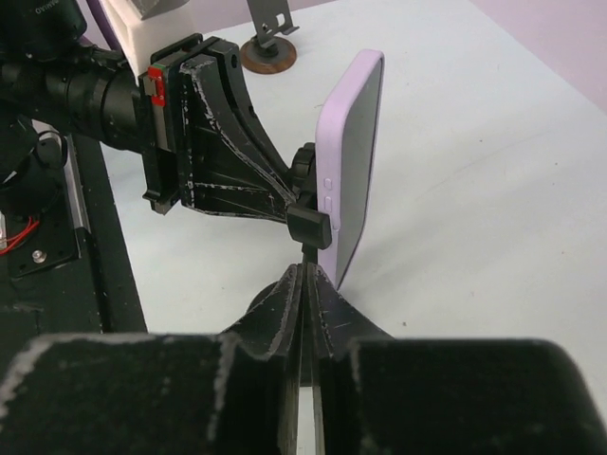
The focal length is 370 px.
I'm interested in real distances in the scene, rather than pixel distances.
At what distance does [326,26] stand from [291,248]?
450mm

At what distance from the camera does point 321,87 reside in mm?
574

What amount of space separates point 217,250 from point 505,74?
53.6cm

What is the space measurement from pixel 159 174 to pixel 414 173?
0.35 m

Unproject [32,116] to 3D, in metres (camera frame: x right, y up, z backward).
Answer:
(-0.182, 0.076, -0.243)

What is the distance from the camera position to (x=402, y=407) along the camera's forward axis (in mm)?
30

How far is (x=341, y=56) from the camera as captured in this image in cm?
61.4

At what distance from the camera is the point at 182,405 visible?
0.101 ft

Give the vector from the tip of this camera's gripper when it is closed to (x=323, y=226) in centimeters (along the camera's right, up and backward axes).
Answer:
(1.0, 1.9, -5.1)

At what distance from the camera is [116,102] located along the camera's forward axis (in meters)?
0.22

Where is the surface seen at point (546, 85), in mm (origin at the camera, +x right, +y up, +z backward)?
(381, 230, -584)

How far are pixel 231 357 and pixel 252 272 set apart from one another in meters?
0.39

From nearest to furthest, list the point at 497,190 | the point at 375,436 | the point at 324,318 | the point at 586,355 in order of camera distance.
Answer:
the point at 375,436
the point at 324,318
the point at 586,355
the point at 497,190

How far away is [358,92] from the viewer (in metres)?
0.17

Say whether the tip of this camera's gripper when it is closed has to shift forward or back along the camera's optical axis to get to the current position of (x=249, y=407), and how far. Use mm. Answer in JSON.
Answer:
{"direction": "back", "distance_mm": 106}

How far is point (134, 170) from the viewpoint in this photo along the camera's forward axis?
489mm

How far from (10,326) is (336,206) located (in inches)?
15.02

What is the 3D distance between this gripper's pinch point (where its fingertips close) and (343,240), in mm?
92

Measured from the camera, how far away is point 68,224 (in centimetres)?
43.4

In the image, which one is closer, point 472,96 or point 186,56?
point 186,56

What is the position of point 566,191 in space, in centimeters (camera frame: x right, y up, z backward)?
(33.9, 5.0, -48.1)

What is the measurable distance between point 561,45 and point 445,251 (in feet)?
1.38

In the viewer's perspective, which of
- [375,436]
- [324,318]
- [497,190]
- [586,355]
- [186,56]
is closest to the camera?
[375,436]

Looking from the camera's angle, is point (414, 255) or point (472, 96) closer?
point (414, 255)

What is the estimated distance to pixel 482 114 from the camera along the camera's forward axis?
55.0 cm

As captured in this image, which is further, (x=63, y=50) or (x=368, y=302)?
(x=368, y=302)

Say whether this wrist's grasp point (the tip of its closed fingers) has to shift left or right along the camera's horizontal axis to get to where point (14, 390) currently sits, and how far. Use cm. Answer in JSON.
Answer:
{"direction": "left", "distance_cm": 2.4}
